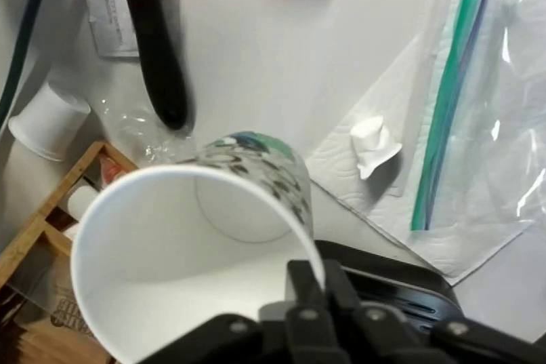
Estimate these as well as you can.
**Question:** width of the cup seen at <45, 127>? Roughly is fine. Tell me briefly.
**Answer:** It measures about 5 cm.

